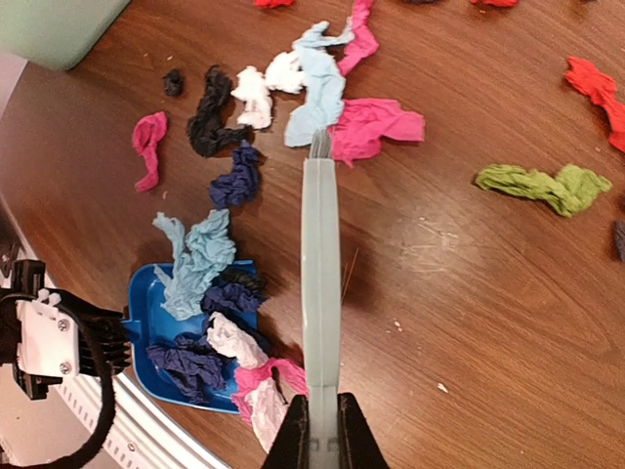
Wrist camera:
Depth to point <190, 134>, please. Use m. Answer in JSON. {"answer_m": 0.25}
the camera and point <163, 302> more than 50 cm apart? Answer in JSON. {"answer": false}
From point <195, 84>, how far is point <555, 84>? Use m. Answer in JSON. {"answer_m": 0.31}
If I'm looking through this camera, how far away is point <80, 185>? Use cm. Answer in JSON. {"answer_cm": 30}
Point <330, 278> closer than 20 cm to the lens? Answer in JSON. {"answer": true}
